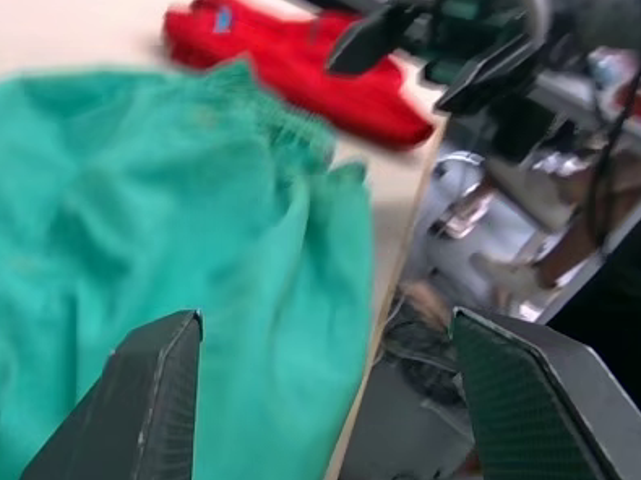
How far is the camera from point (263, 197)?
308 millimetres

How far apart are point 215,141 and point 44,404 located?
177 millimetres

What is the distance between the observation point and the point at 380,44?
403mm

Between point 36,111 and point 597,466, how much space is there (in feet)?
0.997

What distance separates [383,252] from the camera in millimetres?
375

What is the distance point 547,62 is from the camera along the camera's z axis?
1.317ft

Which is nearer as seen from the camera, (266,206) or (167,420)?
(167,420)

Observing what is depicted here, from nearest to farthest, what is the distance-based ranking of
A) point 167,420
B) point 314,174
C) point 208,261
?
point 167,420, point 208,261, point 314,174

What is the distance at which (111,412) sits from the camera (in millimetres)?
67

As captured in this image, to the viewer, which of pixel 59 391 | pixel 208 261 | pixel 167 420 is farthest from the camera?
pixel 208 261

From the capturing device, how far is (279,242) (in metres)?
0.265

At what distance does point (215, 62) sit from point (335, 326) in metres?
0.283

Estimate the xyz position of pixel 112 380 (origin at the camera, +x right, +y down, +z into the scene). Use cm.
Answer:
(-2.4, 1.6, 7.1)

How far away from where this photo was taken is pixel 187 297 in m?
0.223

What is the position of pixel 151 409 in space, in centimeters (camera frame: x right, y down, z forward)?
(-1.8, 1.9, 6.8)

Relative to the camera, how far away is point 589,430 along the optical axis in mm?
67

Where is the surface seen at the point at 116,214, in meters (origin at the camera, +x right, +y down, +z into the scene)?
(-0.079, -0.010, 0.241)

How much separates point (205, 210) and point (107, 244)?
0.074 metres

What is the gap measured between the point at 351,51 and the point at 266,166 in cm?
11.6

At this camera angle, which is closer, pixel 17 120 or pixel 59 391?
pixel 59 391

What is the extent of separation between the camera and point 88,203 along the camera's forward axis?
24.7 centimetres

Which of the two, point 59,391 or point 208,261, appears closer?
point 59,391

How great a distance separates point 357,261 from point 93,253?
13.0 cm
